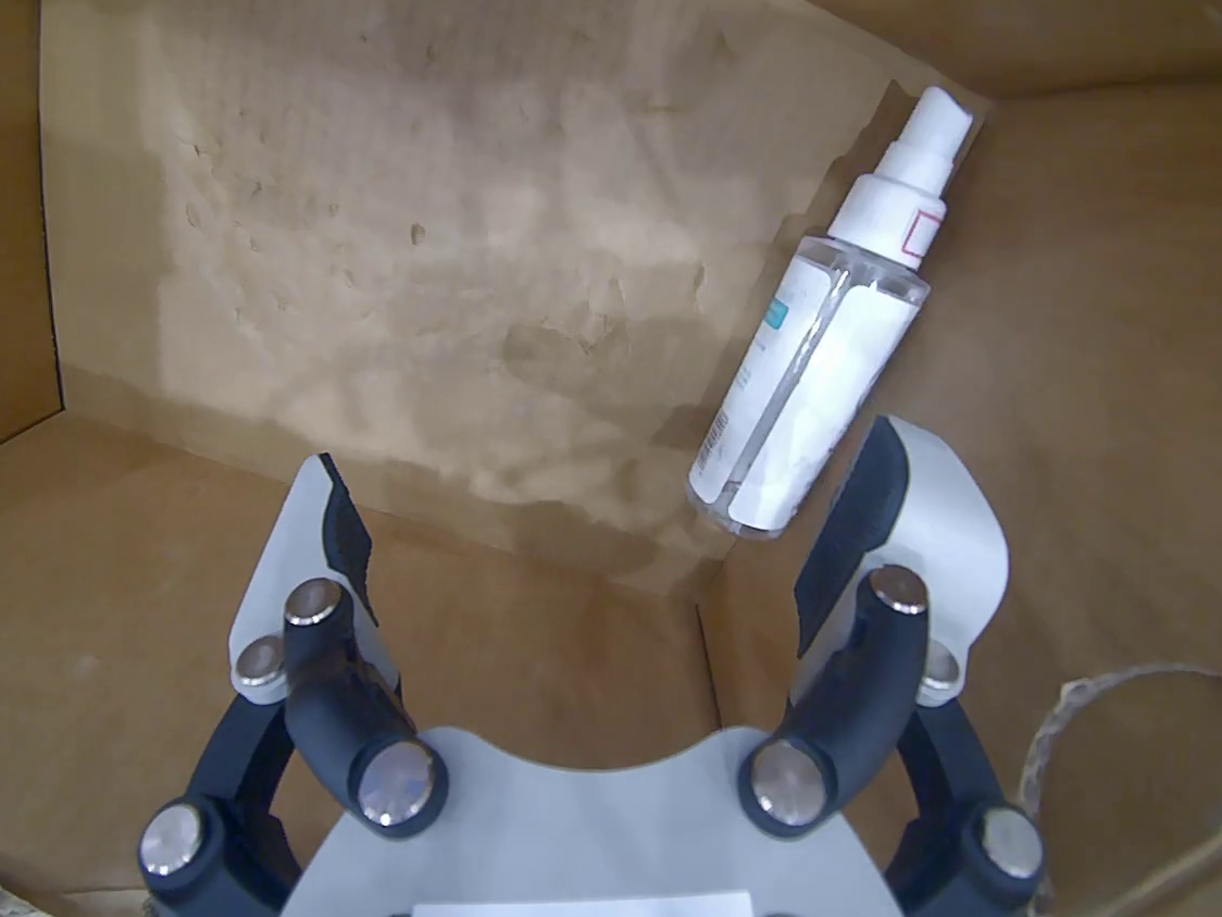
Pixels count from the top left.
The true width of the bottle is 38 mm.
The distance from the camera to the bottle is 146 mm.
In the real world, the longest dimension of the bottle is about 143 mm.
